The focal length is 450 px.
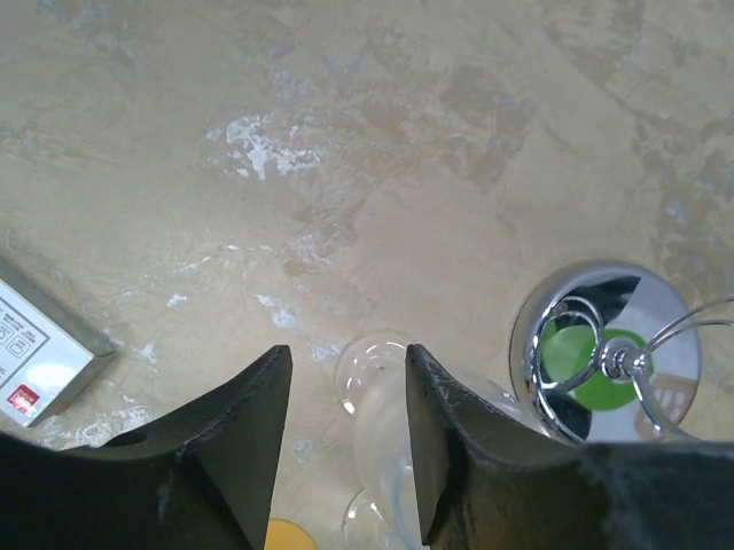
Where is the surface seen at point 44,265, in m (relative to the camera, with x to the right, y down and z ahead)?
(-0.216, -0.009, 0.290)

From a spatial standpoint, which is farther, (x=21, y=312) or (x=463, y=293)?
(x=463, y=293)

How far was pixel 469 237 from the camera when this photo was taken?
0.330 m

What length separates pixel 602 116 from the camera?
13.74 inches

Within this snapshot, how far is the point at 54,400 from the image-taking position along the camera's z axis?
0.848 feet

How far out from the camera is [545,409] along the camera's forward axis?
1.043ft

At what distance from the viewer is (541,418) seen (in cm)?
32.1

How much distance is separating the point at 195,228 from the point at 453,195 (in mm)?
185

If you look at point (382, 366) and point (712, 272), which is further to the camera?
point (712, 272)

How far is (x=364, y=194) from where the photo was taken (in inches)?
12.63

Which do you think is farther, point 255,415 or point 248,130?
point 248,130

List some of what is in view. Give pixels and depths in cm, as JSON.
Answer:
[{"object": "white box", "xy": [45, 359], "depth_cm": 25.6}]

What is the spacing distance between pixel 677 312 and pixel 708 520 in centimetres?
36.3

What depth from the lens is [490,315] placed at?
33.0 cm

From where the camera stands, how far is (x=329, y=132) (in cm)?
31.9

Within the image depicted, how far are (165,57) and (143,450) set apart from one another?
1.050 ft

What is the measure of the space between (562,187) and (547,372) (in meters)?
0.142

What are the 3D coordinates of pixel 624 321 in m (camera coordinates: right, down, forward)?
(0.184, 0.031, 0.324)
